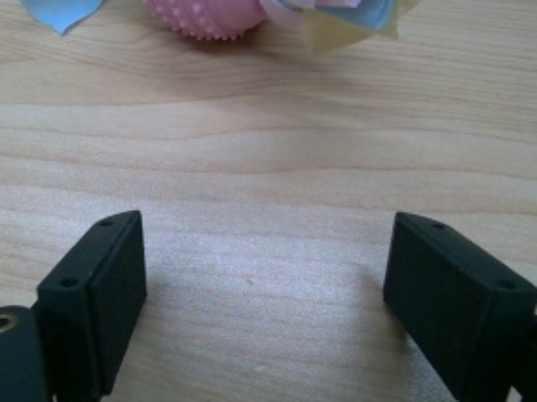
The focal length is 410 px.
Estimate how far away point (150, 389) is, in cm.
9.5
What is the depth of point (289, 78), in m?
0.14
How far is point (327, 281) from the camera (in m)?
0.11
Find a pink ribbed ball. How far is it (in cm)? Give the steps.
Location: (209, 19)
Edges: (164, 19), (262, 19)
Size in pixels = 262 - 164 = 98 px
Real size ≈ 3.4 cm
Distance from the camera = focal length · real size / size in pixels = 410 · 3.4 / 98 = 14.2 cm
